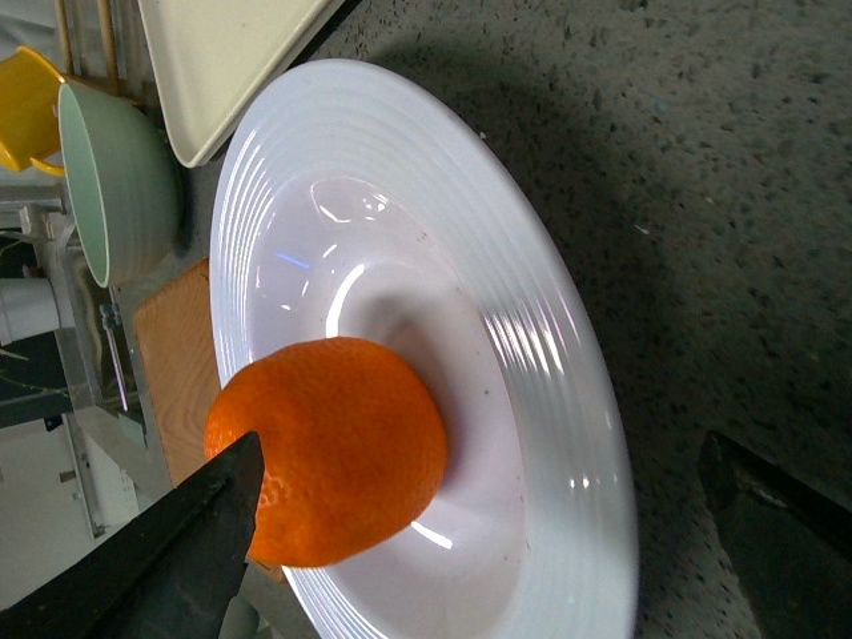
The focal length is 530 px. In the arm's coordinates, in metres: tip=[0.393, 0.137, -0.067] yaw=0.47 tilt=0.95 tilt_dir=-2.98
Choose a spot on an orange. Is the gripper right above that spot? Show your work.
Orange: at (344, 418)
Going straight down, the gripper lands at: (543, 416)
Offset right in the picture ~ -0.056 m
Offset up in the picture ~ -0.018 m
Picture right, in the arm's axes = (cos(yaw), sin(yaw)) = (cos(0.47), sin(0.47)) = (0.892, 0.453)
Picture up, in the arm's axes = (-sin(yaw), cos(yaw)) = (-0.453, 0.892)
Move = offset right * picture right + offset up * picture up = -0.056 * (0.892, 0.453) + (-0.018) * (-0.453, 0.892) = (-0.042, -0.041) m
Goal = tip + move = (0.393, 0.137) + (-0.042, -0.041) = (0.351, 0.096) m
Length of the move = sqrt((-0.042)**2 + (-0.041)**2) = 0.059 m
Lined up (within 0.02 m)? 0.059 >= 0.02, so no
